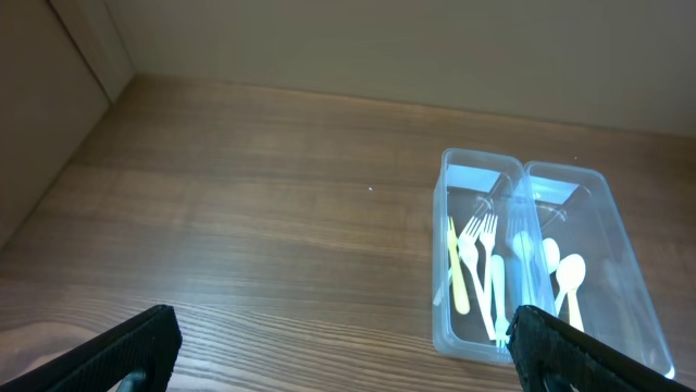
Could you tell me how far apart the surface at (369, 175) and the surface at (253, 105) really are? 31.3 cm.
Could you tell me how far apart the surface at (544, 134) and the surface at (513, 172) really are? 23.8 cm.
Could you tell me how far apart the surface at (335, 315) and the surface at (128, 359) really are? 46.0 cm.
